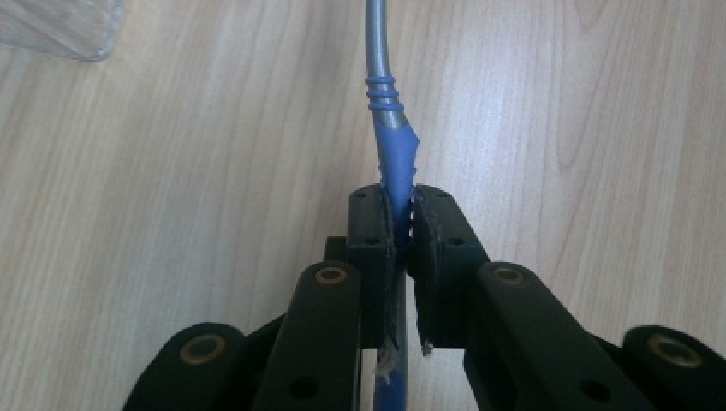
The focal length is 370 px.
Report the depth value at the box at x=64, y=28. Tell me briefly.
Approximately 0.118m.

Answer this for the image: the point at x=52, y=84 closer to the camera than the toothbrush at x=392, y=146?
No

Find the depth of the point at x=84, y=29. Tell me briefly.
Maybe 0.124m.

